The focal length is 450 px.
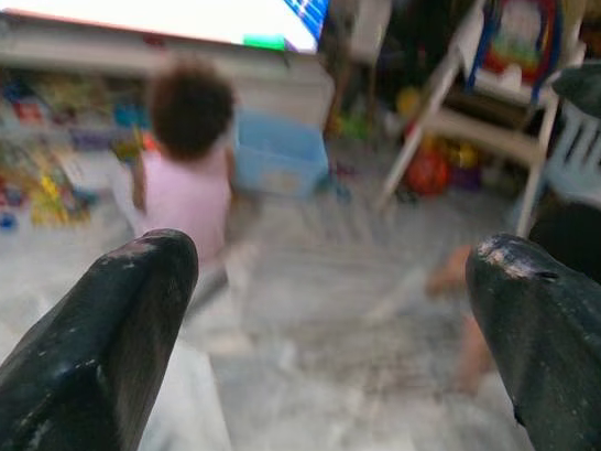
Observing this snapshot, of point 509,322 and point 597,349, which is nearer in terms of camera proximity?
point 597,349

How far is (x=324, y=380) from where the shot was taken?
1044mm

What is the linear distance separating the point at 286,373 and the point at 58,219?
2.389 feet

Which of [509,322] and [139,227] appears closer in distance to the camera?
[509,322]

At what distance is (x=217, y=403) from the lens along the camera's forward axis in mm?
947

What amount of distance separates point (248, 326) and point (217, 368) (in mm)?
136

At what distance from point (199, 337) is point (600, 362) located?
105.4 centimetres

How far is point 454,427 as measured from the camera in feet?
3.399

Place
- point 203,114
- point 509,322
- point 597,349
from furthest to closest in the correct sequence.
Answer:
point 203,114 → point 509,322 → point 597,349

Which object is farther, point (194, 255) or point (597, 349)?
point (194, 255)

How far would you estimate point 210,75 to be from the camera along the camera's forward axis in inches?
36.71

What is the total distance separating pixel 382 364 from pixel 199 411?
0.458 metres

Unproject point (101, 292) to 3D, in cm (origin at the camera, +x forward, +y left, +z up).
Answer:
(6.8, 3.0, -1.0)

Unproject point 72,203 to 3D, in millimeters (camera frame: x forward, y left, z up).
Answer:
(1246, 633, 61)

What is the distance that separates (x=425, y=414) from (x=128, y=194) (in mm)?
914

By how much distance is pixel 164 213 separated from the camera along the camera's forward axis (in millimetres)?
1050

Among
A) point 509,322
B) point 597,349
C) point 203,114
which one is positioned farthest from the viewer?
point 203,114

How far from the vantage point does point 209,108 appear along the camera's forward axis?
94.1 cm

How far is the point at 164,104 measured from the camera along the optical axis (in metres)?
0.918

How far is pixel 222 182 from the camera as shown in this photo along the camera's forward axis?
1.093m

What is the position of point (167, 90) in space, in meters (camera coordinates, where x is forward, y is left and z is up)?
(0.905, 0.267, 0.270)

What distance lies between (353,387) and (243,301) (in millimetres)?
345

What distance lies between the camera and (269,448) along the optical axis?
2.974 ft
